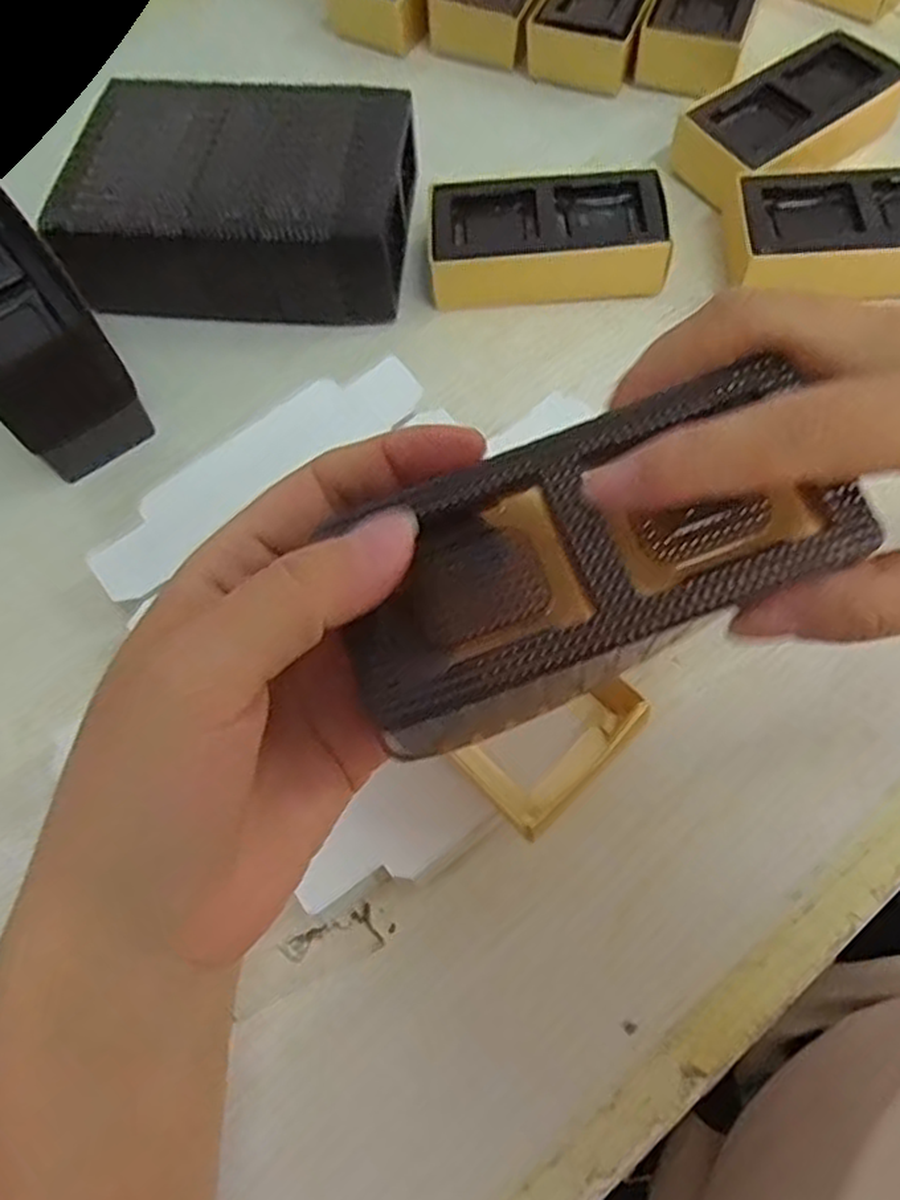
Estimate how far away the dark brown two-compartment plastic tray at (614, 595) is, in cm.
16.0
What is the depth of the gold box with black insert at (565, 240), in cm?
38.1
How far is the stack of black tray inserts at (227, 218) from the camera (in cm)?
39.0
